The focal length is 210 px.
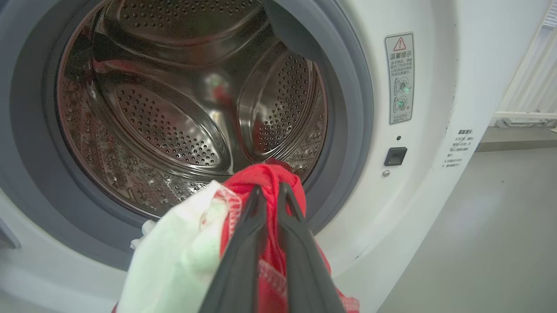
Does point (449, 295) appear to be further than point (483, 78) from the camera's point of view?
Yes

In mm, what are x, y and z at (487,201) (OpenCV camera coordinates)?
(887, 218, 851)

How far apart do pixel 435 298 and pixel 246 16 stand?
31.75 inches

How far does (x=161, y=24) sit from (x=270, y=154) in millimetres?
369

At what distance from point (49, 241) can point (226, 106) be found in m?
0.387

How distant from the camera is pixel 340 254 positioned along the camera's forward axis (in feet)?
0.950

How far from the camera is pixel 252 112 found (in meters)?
0.520

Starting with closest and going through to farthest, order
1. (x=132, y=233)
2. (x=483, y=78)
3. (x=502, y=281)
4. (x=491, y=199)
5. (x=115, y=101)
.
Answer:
1. (x=483, y=78)
2. (x=132, y=233)
3. (x=115, y=101)
4. (x=502, y=281)
5. (x=491, y=199)

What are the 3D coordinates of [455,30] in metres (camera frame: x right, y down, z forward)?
(0.136, -0.092, 0.155)

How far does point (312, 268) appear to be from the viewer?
0.061 meters

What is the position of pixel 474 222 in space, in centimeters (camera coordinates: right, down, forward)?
(73.3, 26.9, 75.4)

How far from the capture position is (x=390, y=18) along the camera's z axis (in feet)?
0.507

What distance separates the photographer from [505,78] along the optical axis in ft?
0.611

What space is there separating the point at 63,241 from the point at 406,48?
0.348 meters

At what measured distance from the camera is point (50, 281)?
0.203 meters

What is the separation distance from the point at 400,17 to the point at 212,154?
0.500 meters

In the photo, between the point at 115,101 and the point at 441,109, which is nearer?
the point at 441,109

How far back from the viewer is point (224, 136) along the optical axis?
0.548 m

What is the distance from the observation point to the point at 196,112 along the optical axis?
508 millimetres

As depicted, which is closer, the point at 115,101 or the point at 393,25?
the point at 393,25

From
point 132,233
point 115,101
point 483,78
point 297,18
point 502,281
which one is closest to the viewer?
point 297,18

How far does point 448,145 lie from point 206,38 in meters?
0.436

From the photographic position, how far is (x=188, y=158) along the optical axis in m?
0.546
